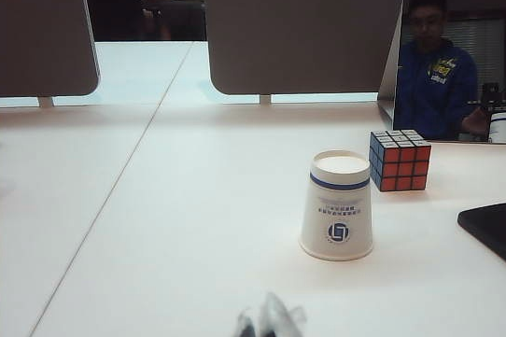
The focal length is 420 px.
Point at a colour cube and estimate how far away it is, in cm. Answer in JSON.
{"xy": [399, 153], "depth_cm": 48.5}
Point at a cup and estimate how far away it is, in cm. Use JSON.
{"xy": [337, 220], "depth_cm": 36.8}
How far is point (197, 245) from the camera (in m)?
0.403
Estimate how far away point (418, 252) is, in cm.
39.8
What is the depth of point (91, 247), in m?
0.396
